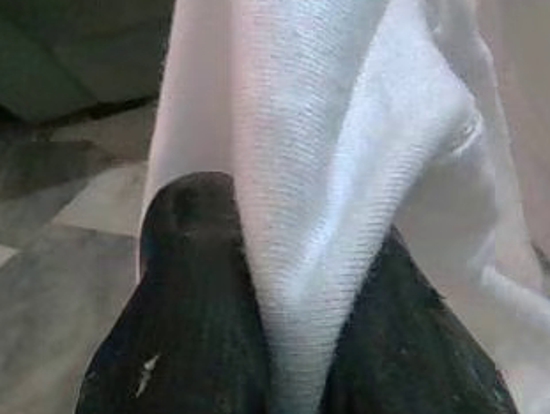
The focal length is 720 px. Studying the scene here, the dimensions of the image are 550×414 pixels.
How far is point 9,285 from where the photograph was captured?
1091 mm

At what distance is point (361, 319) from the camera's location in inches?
2.52

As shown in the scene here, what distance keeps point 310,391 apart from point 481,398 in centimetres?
1.4

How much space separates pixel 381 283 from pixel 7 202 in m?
1.22

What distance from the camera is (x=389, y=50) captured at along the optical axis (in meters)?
0.08

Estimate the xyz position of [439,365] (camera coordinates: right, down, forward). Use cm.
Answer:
(1.3, 1.3, 6.1)

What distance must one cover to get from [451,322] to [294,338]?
0.01 metres

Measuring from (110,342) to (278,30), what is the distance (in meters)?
0.03

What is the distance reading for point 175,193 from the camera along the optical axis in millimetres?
73

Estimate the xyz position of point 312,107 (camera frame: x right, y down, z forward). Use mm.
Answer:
(3, -9, 67)

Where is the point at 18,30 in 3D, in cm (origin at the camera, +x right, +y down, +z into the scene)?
(-37.7, -25.8, 101.6)

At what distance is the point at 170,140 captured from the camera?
4.18 inches

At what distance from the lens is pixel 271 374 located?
0.209 ft

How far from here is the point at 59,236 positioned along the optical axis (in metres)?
1.11

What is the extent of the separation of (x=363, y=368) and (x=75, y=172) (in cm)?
116.8

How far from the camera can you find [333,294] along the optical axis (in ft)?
0.21

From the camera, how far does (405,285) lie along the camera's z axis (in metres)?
0.07
